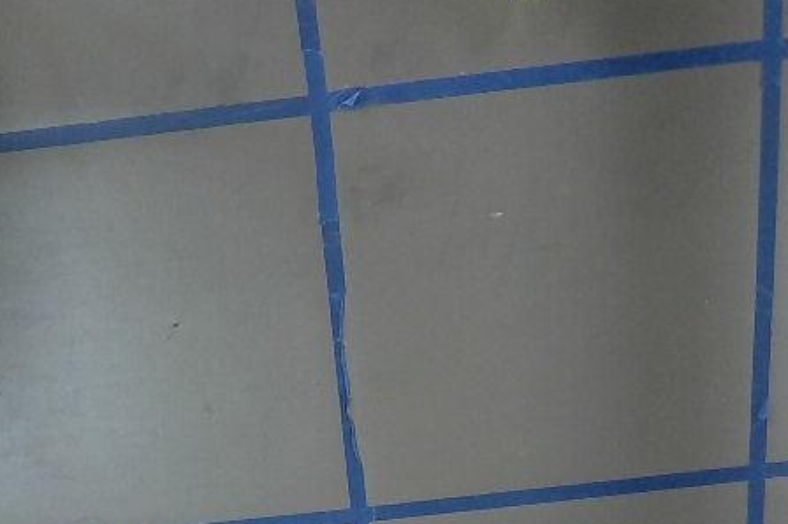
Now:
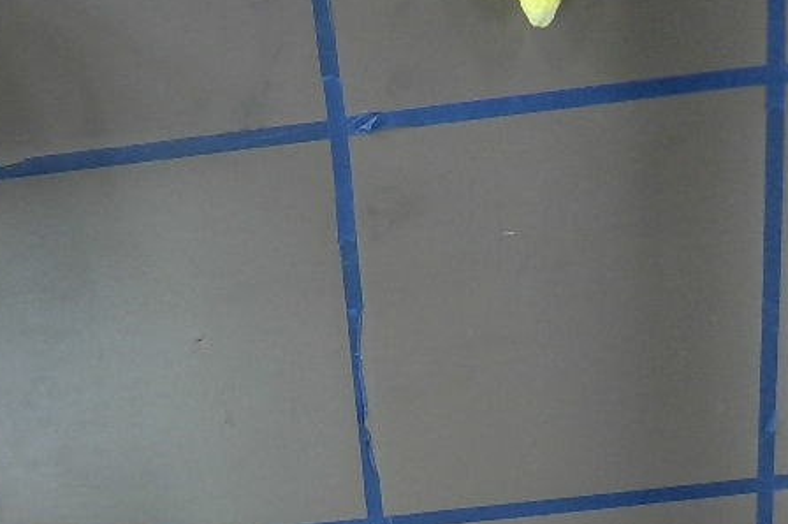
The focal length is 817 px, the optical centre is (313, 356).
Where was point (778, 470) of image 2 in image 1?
[770, 457]
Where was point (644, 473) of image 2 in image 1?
[634, 462]
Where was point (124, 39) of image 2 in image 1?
[94, 9]
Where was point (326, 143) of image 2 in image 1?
[307, 119]
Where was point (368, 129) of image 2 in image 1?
[351, 104]
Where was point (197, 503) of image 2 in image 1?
[175, 494]
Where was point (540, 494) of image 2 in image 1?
[528, 484]
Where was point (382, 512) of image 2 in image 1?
[366, 502]
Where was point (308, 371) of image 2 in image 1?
[289, 358]
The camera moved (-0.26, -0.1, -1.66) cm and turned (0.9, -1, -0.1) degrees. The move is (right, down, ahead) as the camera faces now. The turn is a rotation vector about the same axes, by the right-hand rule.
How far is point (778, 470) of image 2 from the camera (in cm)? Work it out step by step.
Same point in image 1: (770, 457)
Lens distortion: small
With the camera's turn undone = (770, 457) rotated by (-0.9, 1, 0.1) degrees = (790, 472)
Parallax in x = 790 - 778 = 12 px
Pixels from centre = 790 - 313 = 477 px
Depth = (focal length × move right - pixels from centre × move ahead) / parallax = (817 × (-0.26) - 477 × (-1.66)) / 12 = (-212.42 - (-791.82)) / 12 = 579.4 / 12 = 48.3 cm
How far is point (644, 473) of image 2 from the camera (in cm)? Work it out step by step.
Same point in image 1: (634, 462)
Lens distortion: small
With the camera's turn undone = (634, 462) rotated by (-0.9, 1, 0.1) degrees = (651, 476)
Parallax in x = 651 - 644 = 7 px, too small to triangulate
Depth by eye ≈ 49.3 cm
